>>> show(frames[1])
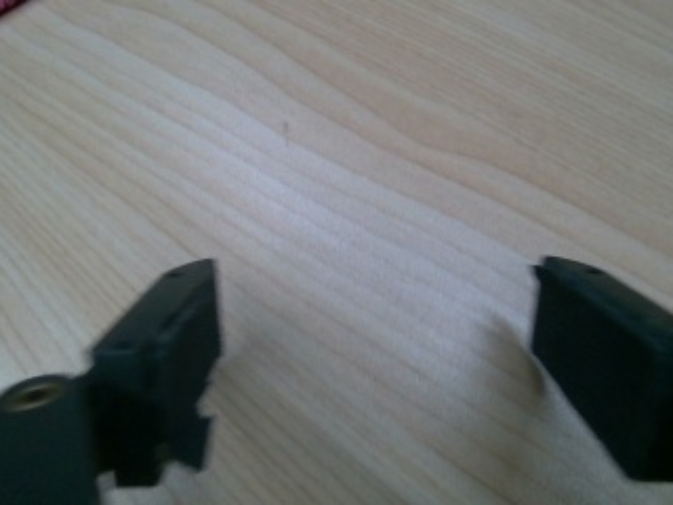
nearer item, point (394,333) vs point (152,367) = Point (152,367).
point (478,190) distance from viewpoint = 13cm.
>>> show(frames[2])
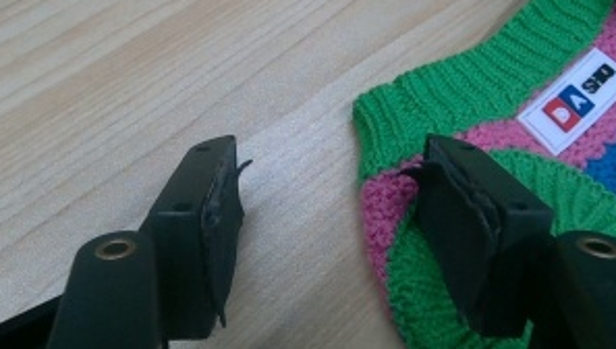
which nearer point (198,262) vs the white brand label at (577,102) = Point (198,262).
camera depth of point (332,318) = 10cm.
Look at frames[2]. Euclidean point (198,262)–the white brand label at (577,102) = 11cm.
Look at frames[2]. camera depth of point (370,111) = 12cm.
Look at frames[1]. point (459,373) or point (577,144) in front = Point (459,373).
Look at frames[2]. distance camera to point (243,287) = 10cm.
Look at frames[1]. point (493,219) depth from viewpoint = 12cm.
